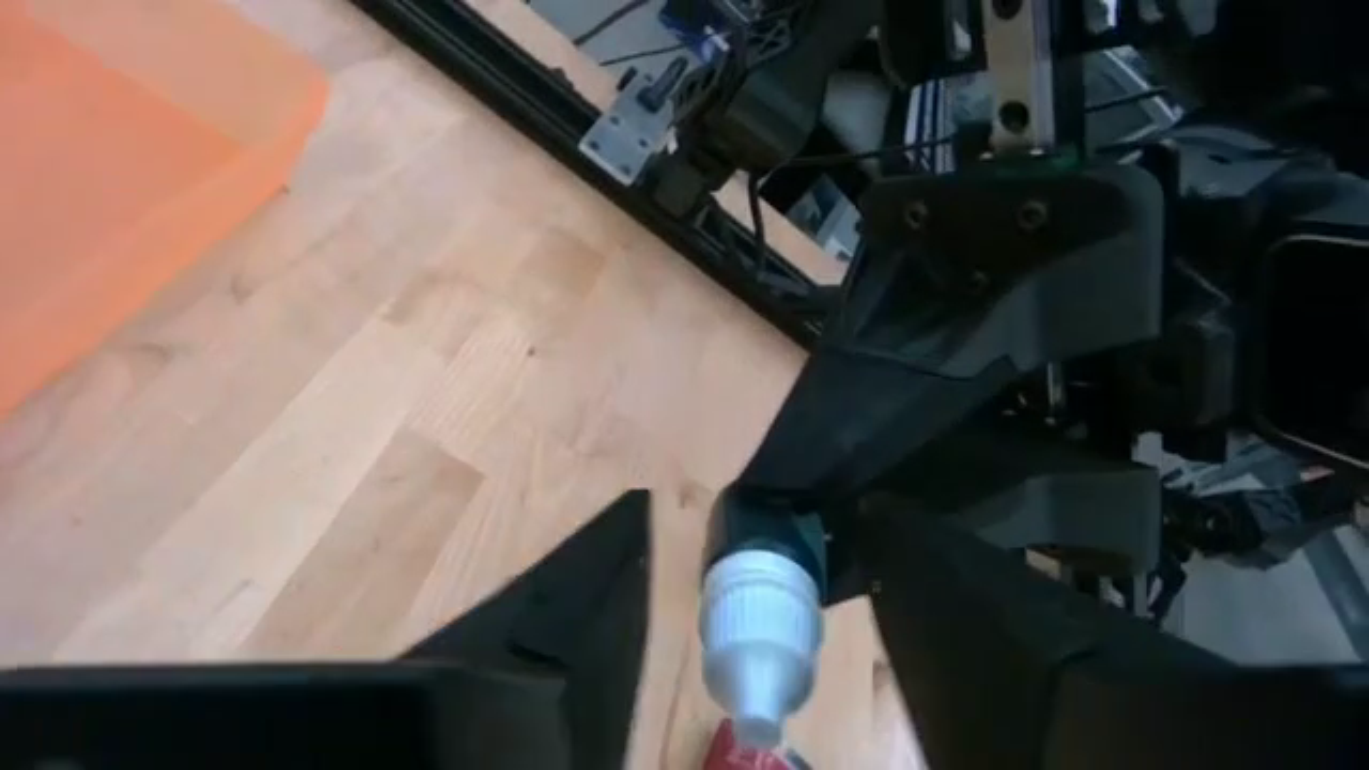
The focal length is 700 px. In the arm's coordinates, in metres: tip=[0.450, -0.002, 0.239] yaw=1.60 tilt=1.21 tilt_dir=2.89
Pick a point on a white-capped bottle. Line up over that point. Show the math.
White-capped bottle: pixel (760, 623)
Going straight down, the gripper lands at: (754, 513)
Gap right in the picture ≈ -0.005 m
Gap up in the picture ≈ -0.022 m
Picture right, in the arm's axes = (cos(yaw), sin(yaw)) = (cos(1.60), sin(1.60)) = (-0.029, 1.000)
Picture up, in the arm's axes = (-sin(yaw), cos(yaw)) = (-1.000, -0.029)
Move = gap right × picture right + gap up × picture up = -0.005 × (-0.029, 1.000) + (-0.022) × (-1.000, -0.029) = (0.022, -0.004) m
New position = tip + move = (0.450, -0.002) + (0.022, -0.004) = (0.472, -0.006) m
Length of the move = √(0.022² + (-0.004)²) = 0.022 m
Already lined up (within 0.02 m)? 0.022 ≥ 0.02, so no
